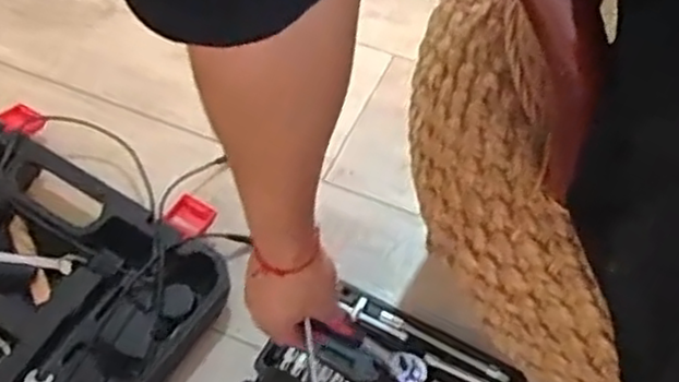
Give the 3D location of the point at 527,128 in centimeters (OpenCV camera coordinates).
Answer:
(11.3, -3.7, 45.7)

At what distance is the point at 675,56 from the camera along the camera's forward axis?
33.1cm

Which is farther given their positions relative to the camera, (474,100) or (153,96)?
(153,96)

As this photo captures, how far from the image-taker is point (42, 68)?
0.963 m

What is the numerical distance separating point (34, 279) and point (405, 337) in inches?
14.35

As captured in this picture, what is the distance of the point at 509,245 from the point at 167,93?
0.560 metres

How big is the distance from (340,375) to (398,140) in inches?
11.66

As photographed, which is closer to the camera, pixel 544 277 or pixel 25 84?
pixel 544 277

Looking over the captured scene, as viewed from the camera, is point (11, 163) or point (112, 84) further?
point (112, 84)

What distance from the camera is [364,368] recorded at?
2.296 feet

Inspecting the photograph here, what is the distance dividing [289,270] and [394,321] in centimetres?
23.1

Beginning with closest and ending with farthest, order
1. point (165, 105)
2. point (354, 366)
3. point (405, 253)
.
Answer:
point (354, 366)
point (405, 253)
point (165, 105)

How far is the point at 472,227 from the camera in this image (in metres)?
0.466

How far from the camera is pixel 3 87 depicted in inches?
37.20

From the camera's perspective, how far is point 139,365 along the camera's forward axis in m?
0.701

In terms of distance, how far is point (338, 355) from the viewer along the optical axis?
706mm

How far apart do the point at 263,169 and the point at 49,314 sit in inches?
15.89

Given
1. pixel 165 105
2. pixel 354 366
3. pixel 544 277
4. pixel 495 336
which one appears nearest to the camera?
pixel 544 277

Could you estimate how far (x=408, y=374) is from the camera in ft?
2.223

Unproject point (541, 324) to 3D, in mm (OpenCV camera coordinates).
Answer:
(117, 77, 434)

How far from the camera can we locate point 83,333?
28.38 inches

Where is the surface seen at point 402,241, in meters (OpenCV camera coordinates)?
(0.066, 0.053, 0.798)

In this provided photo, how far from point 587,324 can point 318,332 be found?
0.260 metres
